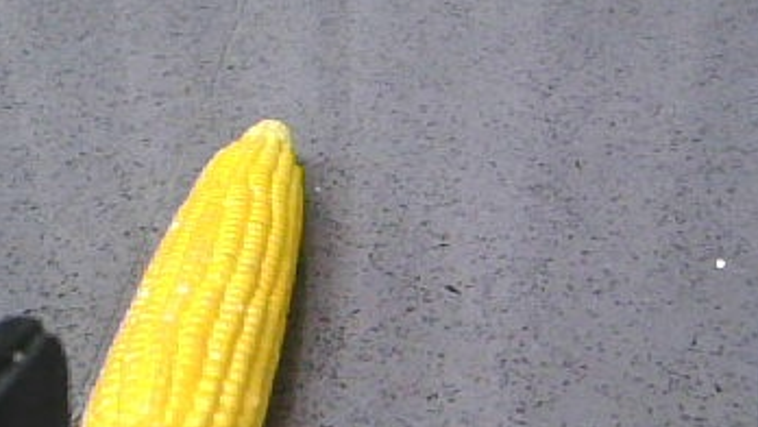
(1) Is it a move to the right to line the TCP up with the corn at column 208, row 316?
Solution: No.
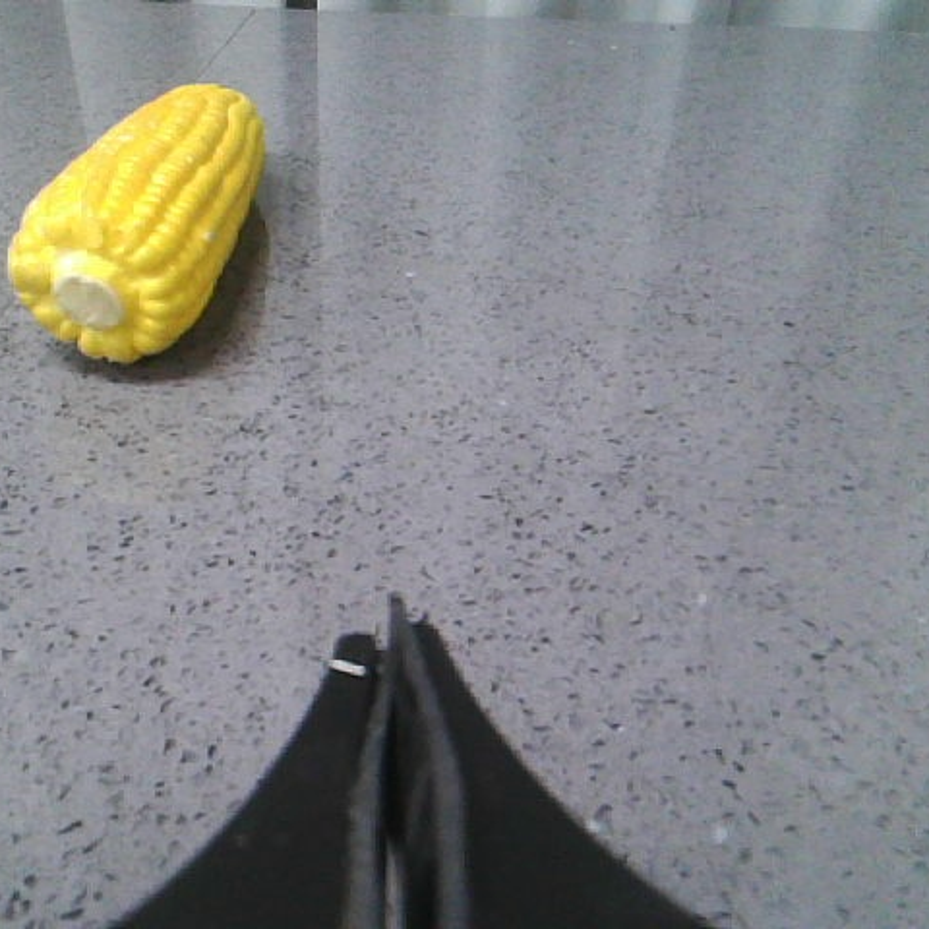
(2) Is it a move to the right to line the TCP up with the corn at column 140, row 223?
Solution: No.
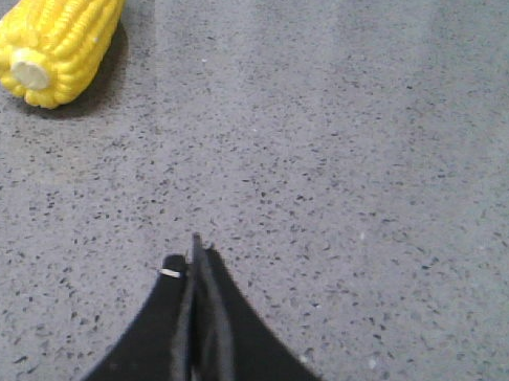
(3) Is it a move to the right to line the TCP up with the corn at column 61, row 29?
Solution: No.
